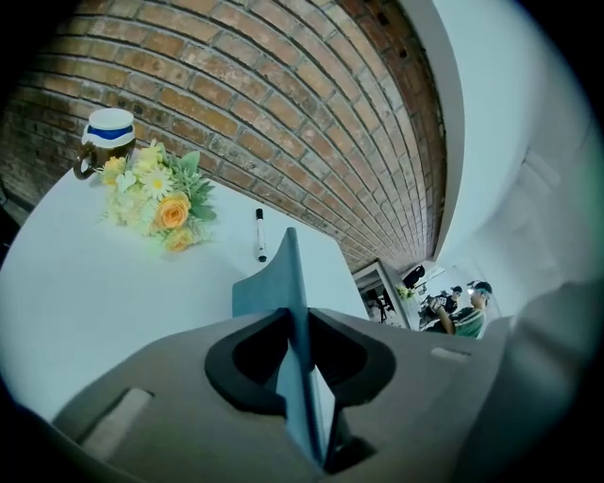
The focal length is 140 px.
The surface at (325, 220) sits 0.680m from the camera.
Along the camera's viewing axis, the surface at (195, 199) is 0.183m out.
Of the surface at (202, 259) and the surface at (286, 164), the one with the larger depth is the surface at (286, 164).
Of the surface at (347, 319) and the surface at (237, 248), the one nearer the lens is the surface at (347, 319).
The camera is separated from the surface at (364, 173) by 0.507m.
